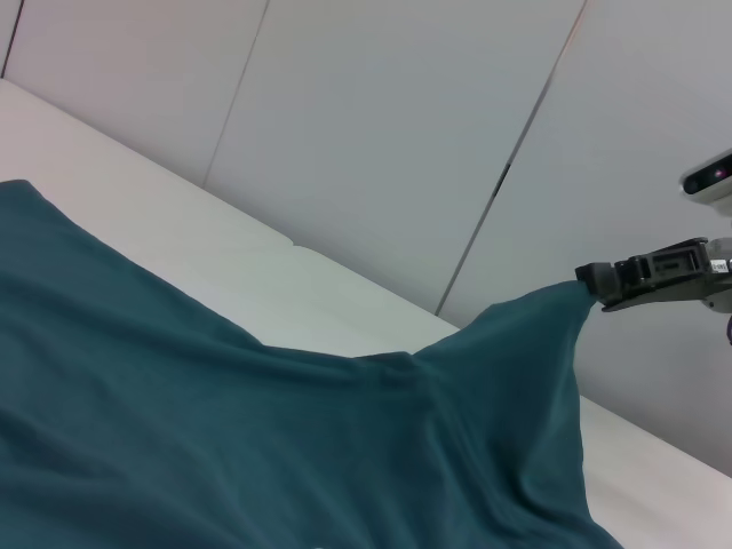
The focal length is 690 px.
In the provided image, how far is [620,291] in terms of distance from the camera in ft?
1.618

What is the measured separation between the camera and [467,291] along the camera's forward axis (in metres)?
0.869

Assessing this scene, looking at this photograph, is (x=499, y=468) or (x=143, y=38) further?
(x=143, y=38)

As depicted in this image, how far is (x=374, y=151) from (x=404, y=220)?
0.315ft

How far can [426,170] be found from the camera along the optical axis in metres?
0.870

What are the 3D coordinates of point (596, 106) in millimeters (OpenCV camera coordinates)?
(266, -193, 787)

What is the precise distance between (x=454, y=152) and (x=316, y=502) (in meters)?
0.569

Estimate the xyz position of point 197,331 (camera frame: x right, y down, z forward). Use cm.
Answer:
(-12.0, 3.9, 52.0)

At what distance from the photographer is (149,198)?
823mm

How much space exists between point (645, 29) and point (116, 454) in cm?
69.3

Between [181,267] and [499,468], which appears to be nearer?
[499,468]

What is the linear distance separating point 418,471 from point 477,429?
0.222ft

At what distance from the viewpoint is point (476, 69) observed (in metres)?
0.831

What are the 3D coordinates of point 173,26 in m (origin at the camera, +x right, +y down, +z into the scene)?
(-0.259, -0.353, 0.983)

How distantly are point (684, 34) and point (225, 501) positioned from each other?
68.1cm

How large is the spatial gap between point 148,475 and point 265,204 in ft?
2.145

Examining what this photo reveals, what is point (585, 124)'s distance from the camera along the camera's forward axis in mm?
794

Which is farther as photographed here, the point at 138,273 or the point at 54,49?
the point at 54,49

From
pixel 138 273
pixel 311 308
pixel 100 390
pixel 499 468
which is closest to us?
pixel 100 390

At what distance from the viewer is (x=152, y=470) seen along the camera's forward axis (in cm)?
34.6

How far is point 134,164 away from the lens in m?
0.942

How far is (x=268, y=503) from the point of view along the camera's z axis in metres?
0.364

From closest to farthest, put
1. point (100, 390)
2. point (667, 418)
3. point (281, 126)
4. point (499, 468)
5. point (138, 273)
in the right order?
point (100, 390)
point (499, 468)
point (138, 273)
point (667, 418)
point (281, 126)
